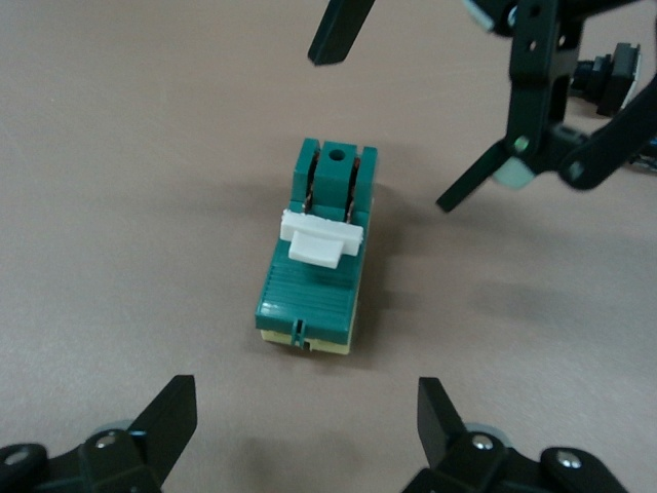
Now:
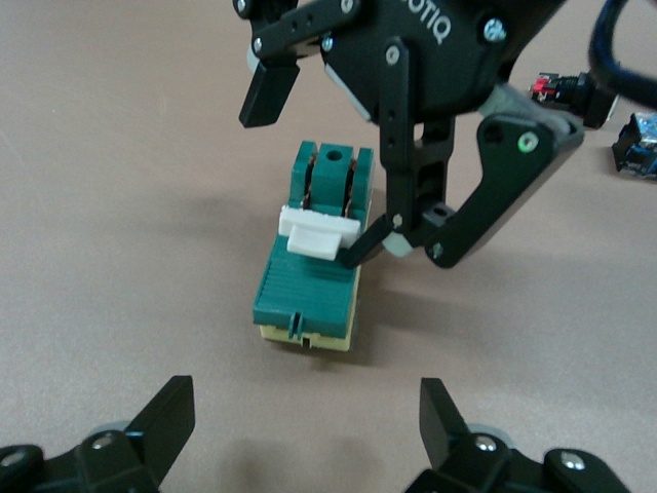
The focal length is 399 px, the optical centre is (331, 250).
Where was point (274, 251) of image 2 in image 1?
[276, 256]
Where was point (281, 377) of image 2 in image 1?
[282, 379]
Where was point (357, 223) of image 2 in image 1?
[360, 228]
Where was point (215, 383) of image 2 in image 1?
[217, 385]
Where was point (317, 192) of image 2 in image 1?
[320, 193]
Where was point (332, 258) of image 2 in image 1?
[333, 266]
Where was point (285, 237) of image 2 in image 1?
[287, 242]
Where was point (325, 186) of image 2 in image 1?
[328, 187]
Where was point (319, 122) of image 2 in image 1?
[322, 112]
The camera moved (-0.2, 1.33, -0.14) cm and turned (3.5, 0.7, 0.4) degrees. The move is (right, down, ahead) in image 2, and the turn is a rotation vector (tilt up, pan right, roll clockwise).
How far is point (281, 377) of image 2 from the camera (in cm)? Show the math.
Match in image 1: (282, 379)
Lens distortion: small
With the camera's turn undone = (282, 379) rotated by (-3.5, -0.7, -0.4) degrees = (277, 407)
Disparity in y = 407 − 377 = 30 px
Pixels from centre = 407 − 250 = 157 px
Depth = (focal length × move down − pixels from centre × move ahead) / disparity = (399 × 1.33 − 157 × (-0.14)) / 30 = (530.67 − (-21.98)) / 30 = 552.65 / 30 = 18.4 cm
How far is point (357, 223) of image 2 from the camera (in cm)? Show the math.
Match in image 1: (360, 228)
Lens distortion: small
With the camera's turn undone = (360, 228) rotated by (-3.5, -0.7, -0.4) degrees = (355, 252)
Disparity in y = 252 − 223 = 29 px
Pixels from centre = 252 − 250 = 2 px
Depth = (focal length × move down − pixels from centre × move ahead) / disparity = (399 × 1.33 − 2 × (-0.14)) / 29 = (530.67 − (-0.28)) / 29 = 530.95 / 29 = 18.3 cm
